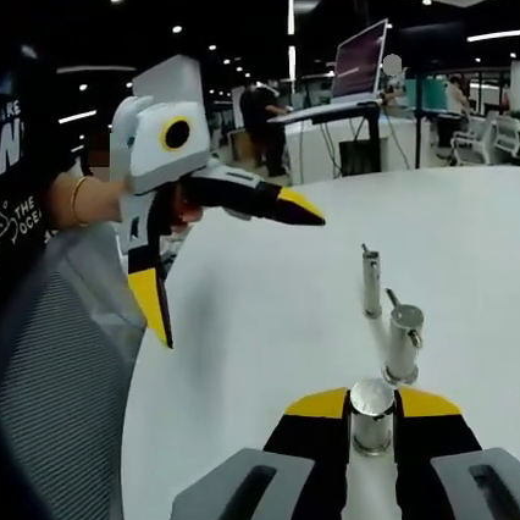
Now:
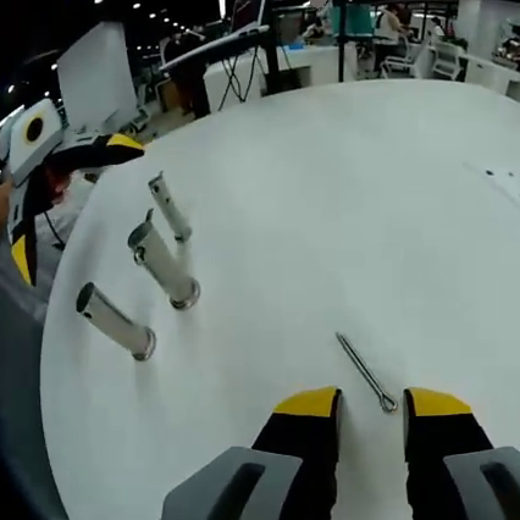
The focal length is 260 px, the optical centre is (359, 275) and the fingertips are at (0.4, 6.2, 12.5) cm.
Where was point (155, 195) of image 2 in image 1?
[368, 270]
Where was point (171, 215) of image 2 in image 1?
[373, 291]
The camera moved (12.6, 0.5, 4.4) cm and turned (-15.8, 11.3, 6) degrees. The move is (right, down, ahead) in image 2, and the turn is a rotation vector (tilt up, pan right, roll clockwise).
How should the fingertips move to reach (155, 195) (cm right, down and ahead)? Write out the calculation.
Same point in image 1: (368, 270)
Lens distortion: too large to triangulate
Depth ≈ 14.7 cm
Right of the camera ≈ -15.8 cm
Down from the camera ≈ -6.1 cm
From the fingertips = (right, down, depth) - fingertips = (-15.8, -6.1, 14.7) - (0.4, 6.2, 12.5) = (-16.2, -12.3, 2.2) cm
Would the fingertips close on that exact spot? no
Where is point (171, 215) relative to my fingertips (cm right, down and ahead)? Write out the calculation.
Same point in image 1: (373, 291)
Lens distortion: too large to triangulate
Depth ≈ 16.8 cm
Right of the camera ≈ -15.5 cm
Down from the camera ≈ -4.9 cm
From the fingertips = (right, down, depth) - fingertips = (-15.5, -4.9, 16.8) - (0.4, 6.2, 12.5) = (-15.9, -11.1, 4.3) cm
Would the fingertips close on that exact spot? no
